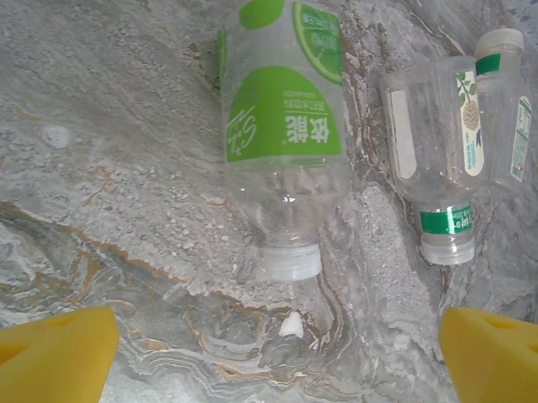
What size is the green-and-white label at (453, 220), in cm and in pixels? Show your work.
True span ≈ 3.9 cm
Endpoints: (421, 224), (472, 219)
Span in the image = √((472 - 421)² + (224 - 219)²) = 51 px
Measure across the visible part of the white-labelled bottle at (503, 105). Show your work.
True span ≈ 16.5 cm
Endpoints: (502, 29), (506, 196)
Span in the image = √((506 - 502)² + (196 - 29)²) = 167 px
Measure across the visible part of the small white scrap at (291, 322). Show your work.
True span ≈ 1.6 cm
Endpoints: (290, 334), (292, 312)
Span in the image = √((292 - 290)² + (334 - 312)²) = 22 px
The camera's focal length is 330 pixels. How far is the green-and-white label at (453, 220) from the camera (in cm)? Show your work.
Distance from the camera = focal length × true span / span in the image = 330 × 3.9 / 51 = 25.2 cm
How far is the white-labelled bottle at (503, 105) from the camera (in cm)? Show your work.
Distance from the camera = focal length × true span / span in the image = 330 × 16.5 / 167 = 32.6 cm
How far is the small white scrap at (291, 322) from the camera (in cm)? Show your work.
Distance from the camera = focal length × true span / span in the image = 330 × 1.6 / 22 = 24.0 cm
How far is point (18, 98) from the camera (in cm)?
14.0
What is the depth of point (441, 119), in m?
0.238
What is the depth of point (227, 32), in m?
0.166
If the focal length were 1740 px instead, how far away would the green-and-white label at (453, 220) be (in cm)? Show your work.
Distance from the camera = focal length × true span / span in the image = 1740 × 3.9 / 51 = 133.1 cm
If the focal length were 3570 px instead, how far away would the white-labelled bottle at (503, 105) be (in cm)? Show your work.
Distance from the camera = focal length × true span / span in the image = 3570 × 16.5 / 167 = 352.7 cm
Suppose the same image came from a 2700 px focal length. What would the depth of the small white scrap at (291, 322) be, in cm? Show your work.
Distance from the camera = focal length × true span / span in the image = 2700 × 1.6 / 22 = 196.4 cm
